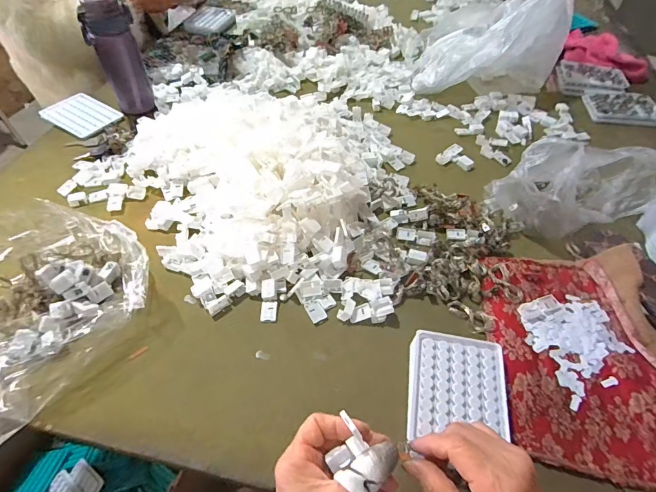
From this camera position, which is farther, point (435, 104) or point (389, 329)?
point (435, 104)

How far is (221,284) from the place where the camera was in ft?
1.705

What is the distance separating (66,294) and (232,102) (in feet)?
1.244

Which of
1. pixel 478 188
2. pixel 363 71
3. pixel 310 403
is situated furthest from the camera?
pixel 363 71

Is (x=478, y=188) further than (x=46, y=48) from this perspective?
No

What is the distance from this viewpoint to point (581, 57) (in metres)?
0.959

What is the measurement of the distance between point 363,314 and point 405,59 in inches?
28.98

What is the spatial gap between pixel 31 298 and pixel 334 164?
419mm

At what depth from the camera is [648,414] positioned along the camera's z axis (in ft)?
1.366

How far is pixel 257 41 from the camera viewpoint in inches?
40.37

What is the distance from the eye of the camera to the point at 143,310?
508mm

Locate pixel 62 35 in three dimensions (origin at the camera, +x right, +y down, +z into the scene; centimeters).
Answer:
(-62.7, -49.7, 96.0)

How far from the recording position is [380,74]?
0.906 meters

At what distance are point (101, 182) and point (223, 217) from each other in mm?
240

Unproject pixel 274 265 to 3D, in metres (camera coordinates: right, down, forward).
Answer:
(-0.071, 0.025, 0.532)

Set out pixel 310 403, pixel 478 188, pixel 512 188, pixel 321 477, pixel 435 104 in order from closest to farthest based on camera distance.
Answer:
pixel 321 477, pixel 310 403, pixel 512 188, pixel 478 188, pixel 435 104

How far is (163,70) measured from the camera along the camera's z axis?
35.84 inches

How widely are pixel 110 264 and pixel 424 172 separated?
1.709 ft

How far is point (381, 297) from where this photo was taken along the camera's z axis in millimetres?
501

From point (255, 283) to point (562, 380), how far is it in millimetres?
378

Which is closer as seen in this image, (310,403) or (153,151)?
(310,403)

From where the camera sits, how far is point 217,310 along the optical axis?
19.96 inches

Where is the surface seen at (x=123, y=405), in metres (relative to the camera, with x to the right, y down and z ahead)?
(-0.220, 0.172, 0.436)
